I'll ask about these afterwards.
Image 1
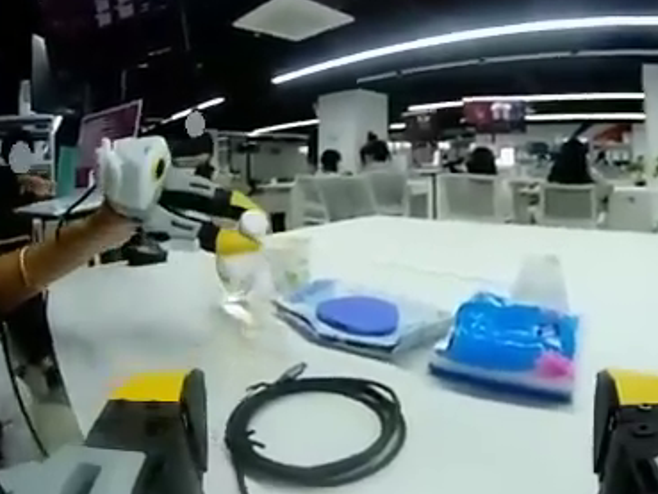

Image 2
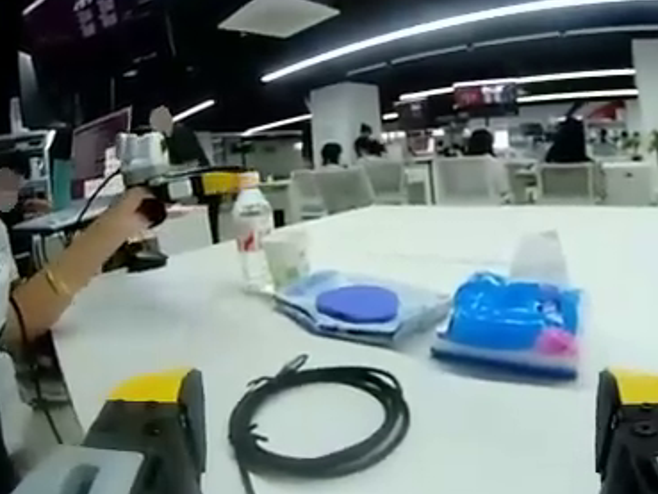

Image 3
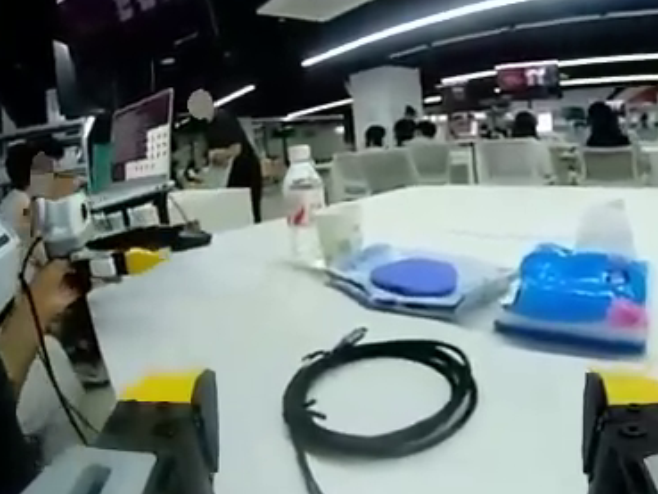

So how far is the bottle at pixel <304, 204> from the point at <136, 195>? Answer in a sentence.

The segment joining the bottle at pixel <304, 204> and the point at <136, 195> has a length of 59.9 centimeters.

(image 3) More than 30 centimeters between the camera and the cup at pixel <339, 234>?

yes

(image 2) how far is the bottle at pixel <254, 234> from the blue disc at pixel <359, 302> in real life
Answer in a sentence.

The vector from the blue disc at pixel <359, 302> to the bottle at pixel <254, 234> has a length of 20.3 centimeters.

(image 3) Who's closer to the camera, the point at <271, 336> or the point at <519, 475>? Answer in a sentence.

Between the point at <271, 336> and the point at <519, 475>, the one more in the foreground is the point at <519, 475>.

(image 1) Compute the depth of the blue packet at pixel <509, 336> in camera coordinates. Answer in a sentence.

The camera is separated from the blue packet at pixel <509, 336> by 28.6 centimeters.

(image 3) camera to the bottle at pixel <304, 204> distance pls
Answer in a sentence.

The range from the camera to the bottle at pixel <304, 204> is 54.7 centimeters.

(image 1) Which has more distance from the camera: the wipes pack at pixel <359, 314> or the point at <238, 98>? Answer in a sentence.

Comparing how far the point at <238, 98> and the wipes pack at pixel <359, 314> are from the camera, the farther is the point at <238, 98>.

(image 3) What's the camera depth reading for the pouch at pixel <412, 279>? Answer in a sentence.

The depth of the pouch at pixel <412, 279> is 42.4 centimeters.

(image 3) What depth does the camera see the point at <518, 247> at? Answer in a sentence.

The point at <518, 247> is at a depth of 51.6 centimeters.

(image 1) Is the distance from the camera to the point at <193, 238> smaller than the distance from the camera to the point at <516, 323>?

no

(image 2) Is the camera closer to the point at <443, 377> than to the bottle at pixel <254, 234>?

yes

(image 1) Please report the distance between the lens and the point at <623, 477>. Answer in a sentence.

The camera depth at the point at <623, 477> is 5.2 centimeters.

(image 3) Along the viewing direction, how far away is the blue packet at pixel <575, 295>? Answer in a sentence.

Relative to the camera, the blue packet at pixel <575, 295> sits at a depth of 24.6 centimeters.

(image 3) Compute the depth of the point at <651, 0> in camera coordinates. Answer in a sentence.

The point at <651, 0> sits 272.0 centimeters from the camera.

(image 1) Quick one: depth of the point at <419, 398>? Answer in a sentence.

The point at <419, 398> has a depth from the camera of 29.5 centimeters.

